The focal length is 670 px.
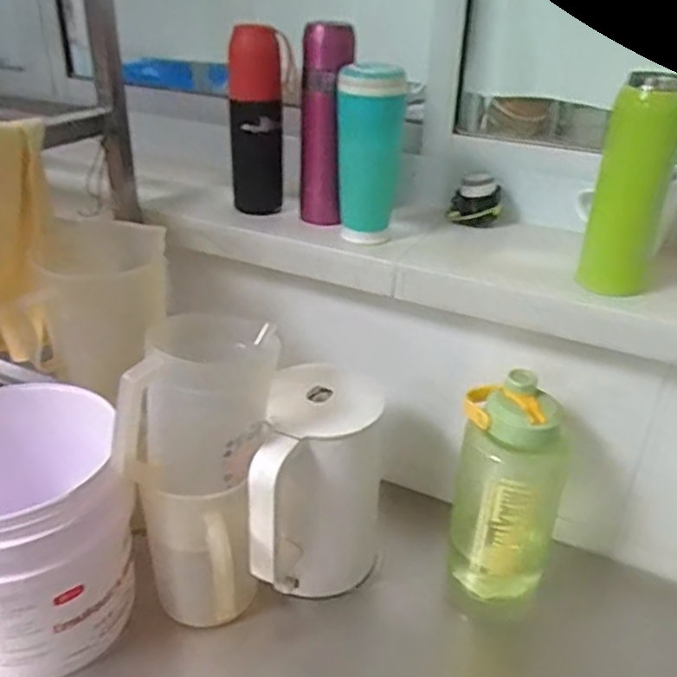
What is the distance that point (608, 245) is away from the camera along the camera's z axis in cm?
67.4

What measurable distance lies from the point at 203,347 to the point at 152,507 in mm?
186

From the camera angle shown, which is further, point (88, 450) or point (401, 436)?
point (401, 436)

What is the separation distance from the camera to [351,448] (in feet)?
2.363

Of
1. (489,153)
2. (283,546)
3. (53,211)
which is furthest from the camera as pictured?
(489,153)

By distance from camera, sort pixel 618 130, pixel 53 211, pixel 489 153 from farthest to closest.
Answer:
pixel 489 153
pixel 53 211
pixel 618 130

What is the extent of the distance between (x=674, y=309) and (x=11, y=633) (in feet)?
2.327

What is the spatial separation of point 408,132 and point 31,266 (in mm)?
500

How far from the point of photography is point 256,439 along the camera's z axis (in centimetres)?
66.3

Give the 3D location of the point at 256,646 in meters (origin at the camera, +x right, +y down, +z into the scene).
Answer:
(-0.090, 0.337, 0.735)

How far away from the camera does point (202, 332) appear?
746 millimetres

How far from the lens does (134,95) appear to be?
2.831 ft

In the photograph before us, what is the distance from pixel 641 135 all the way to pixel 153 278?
0.518 metres

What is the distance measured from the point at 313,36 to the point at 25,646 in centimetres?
71.1

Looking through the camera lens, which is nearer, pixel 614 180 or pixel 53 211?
pixel 614 180

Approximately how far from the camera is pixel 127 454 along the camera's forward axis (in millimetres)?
612

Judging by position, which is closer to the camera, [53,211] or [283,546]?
[283,546]

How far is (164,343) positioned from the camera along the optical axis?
0.719 m

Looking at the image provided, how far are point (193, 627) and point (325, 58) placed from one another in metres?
0.664

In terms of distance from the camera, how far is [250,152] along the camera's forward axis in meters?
0.876

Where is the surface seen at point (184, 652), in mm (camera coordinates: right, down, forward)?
(-165, 336, 719)

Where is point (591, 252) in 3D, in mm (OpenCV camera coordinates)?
(259, -88, 686)

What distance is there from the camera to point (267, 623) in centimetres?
76.2
